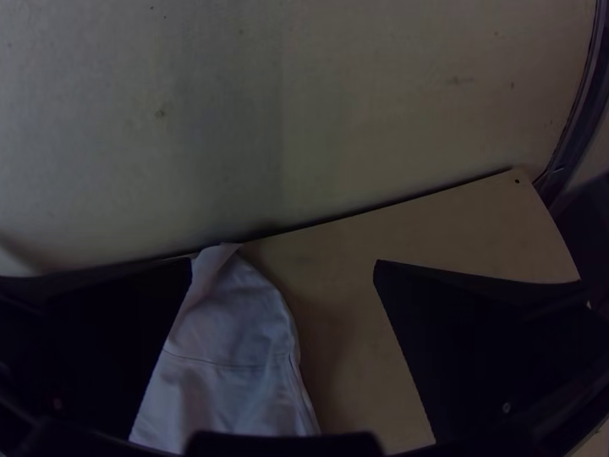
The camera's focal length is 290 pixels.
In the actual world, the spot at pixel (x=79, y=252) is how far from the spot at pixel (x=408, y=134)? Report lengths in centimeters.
Straight line: 48.9 cm.
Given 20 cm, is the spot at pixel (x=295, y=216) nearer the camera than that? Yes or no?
no
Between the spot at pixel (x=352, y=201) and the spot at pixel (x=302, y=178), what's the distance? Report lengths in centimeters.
That's roughly 7.5 cm.
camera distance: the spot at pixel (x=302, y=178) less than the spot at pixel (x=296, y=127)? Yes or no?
no
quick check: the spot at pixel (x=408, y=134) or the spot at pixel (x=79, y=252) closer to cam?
The closer one is the spot at pixel (x=408, y=134).
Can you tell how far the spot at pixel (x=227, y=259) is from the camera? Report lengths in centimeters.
Roughly 32.4 cm from the viewpoint.
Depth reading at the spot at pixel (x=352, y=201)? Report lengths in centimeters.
Depth: 33.4 cm.
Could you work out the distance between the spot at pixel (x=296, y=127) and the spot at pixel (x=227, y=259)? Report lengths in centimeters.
Close to 17.0 cm.
